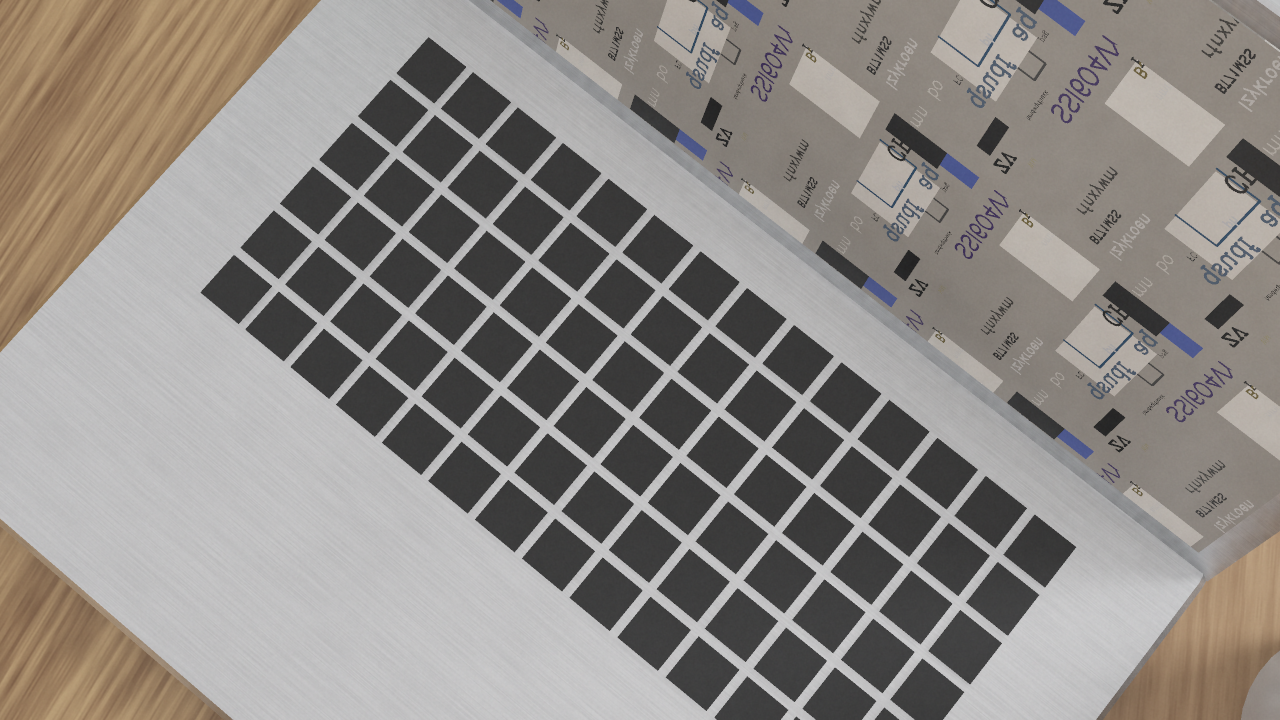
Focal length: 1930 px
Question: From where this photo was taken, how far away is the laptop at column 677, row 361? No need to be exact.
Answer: 61 cm.

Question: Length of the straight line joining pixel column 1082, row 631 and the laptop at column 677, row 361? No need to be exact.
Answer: 15 cm.

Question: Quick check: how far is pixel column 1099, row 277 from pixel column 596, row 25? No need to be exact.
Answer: 17 cm.

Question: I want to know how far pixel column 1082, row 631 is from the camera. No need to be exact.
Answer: 59 cm.

